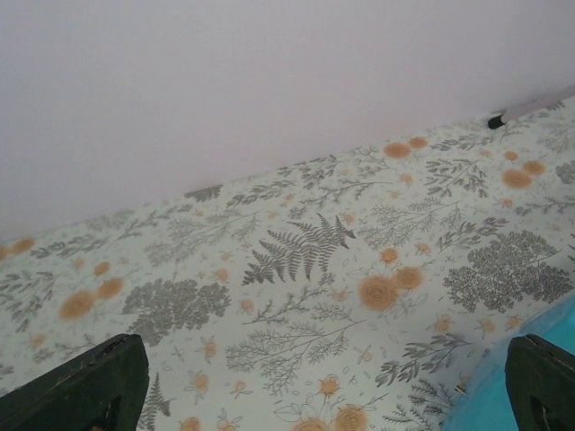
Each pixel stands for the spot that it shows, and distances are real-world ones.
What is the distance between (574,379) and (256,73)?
1.627ft

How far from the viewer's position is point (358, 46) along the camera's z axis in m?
0.508

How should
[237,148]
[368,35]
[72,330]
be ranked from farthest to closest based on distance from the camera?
[237,148] > [368,35] > [72,330]

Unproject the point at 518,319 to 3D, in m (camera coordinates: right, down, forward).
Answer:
(0.248, 0.111, 0.396)

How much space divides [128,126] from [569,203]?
59.1cm

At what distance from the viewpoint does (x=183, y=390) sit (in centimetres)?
40.2

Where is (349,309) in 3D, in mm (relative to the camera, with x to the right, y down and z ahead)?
(71, 106, 435)

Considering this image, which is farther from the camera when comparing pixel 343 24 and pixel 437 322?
pixel 343 24

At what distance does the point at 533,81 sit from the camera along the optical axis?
0.622 metres

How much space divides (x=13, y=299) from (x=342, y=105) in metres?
0.505

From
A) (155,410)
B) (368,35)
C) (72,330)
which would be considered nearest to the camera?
(155,410)

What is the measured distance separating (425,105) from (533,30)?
0.190m

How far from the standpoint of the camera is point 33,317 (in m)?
0.491

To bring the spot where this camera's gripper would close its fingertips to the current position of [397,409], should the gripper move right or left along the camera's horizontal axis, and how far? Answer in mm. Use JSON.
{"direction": "right", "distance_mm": 94}

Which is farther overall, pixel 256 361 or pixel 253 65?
pixel 253 65

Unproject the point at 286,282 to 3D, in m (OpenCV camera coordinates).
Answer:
(-0.001, 0.081, 0.472)

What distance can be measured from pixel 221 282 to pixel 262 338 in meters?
0.095

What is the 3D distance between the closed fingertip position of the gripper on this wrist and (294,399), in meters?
0.319

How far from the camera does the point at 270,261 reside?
0.497 m

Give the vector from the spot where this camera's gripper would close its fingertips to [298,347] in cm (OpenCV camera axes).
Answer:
(0.3, 10.7, 31.9)

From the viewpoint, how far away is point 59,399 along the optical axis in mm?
69

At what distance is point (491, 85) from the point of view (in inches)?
23.95

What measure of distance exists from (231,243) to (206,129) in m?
0.160

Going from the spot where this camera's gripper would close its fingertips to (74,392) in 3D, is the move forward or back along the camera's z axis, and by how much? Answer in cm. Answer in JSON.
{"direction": "back", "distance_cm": 2.2}

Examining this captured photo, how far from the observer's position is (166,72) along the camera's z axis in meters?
0.477

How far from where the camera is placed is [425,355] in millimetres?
386

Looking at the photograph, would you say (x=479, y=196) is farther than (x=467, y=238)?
Yes
